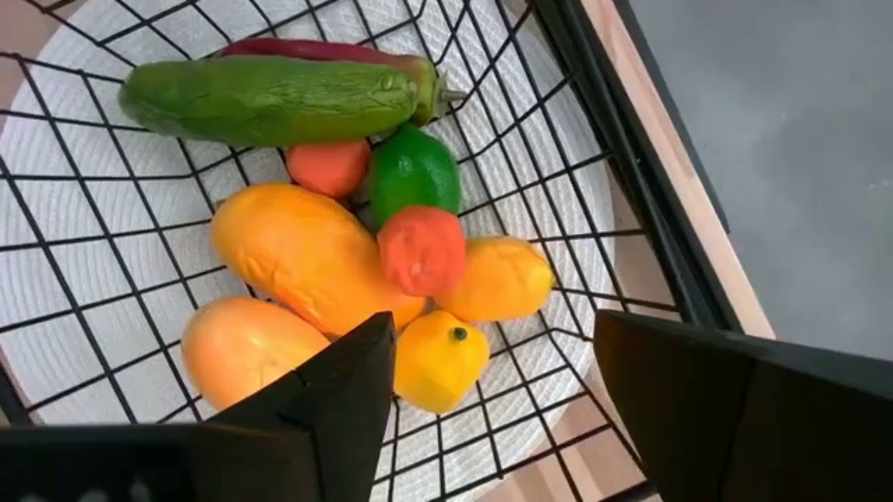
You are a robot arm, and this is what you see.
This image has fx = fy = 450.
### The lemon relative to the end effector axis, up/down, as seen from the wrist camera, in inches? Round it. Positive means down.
+3

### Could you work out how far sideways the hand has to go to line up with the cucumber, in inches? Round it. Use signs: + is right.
-4

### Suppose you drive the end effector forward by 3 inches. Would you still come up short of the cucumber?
yes

